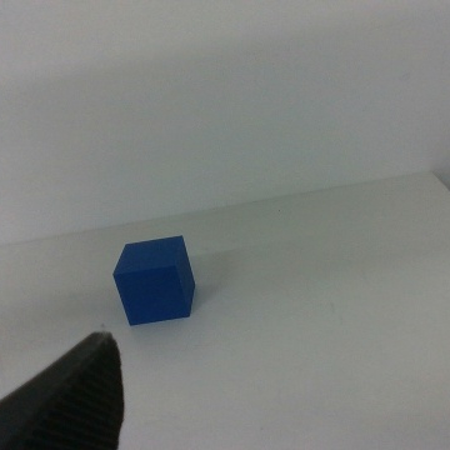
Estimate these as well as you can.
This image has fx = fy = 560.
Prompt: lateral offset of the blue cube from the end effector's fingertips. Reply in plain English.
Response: Relative to the jaws, the side-to-side position of the blue cube is 3.7in to the left.

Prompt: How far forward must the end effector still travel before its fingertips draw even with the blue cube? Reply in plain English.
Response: Ignoring sideways offset, the blue cube is ahead of the fingertips along the approach axis by 11.9in.

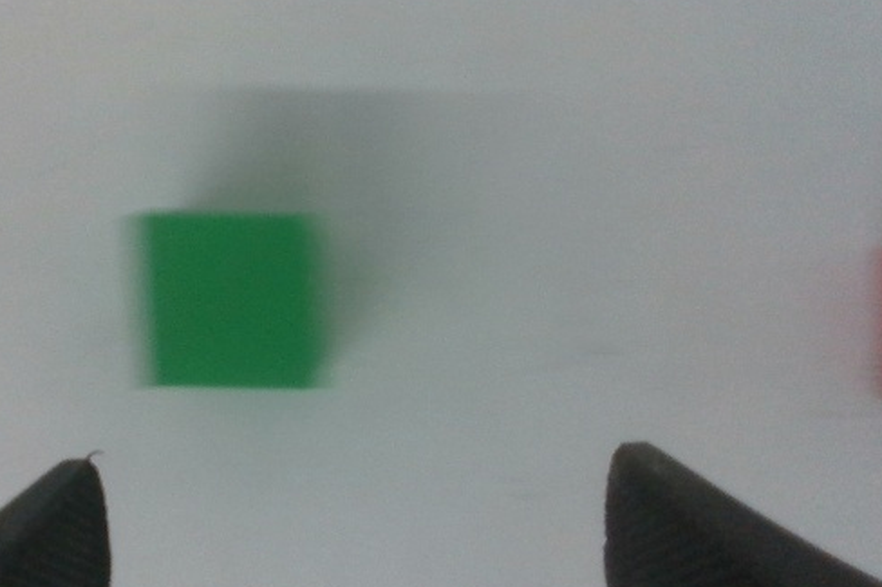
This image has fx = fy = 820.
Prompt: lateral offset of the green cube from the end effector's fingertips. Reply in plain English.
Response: Relative to the jaws, the side-to-side position of the green cube is 1.2in to the left.

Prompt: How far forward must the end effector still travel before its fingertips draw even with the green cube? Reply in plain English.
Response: Ignoring sideways offset, the green cube is ahead of the fingertips along the approach axis by 4.4in.

